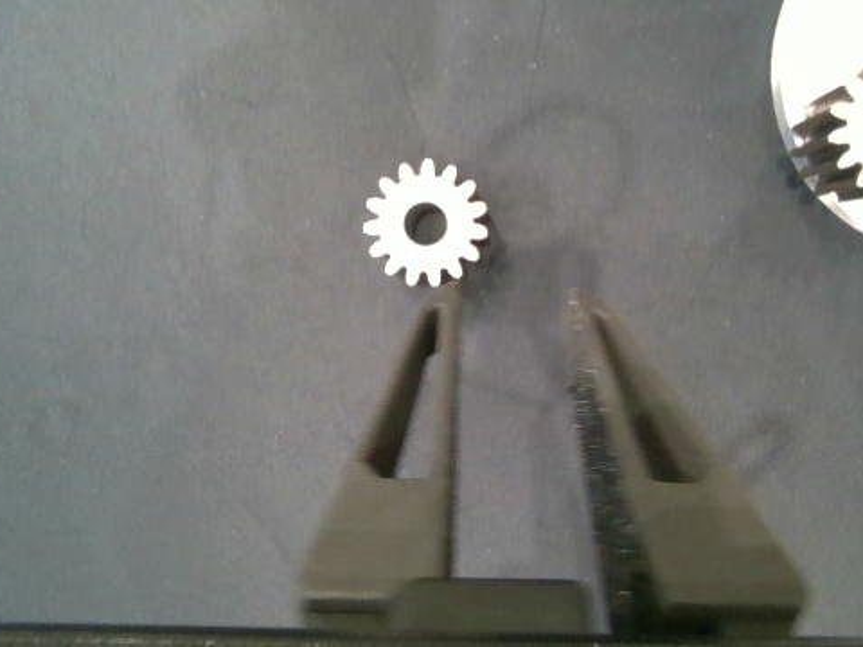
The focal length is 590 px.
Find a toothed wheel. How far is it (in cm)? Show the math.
Position in the image: (423, 194)
Edge pixels: (387, 261), (468, 180)
Apparent size = √((468 − 387)² + (261 − 180)²) = 115 px
True size ≈ 4.1 cm
Depth = focal length × true size ÷ apparent size = 590 × 4.1 ÷ 115 = 21.0 cm
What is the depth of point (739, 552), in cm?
7.1
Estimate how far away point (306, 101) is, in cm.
22.3
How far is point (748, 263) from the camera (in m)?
0.221
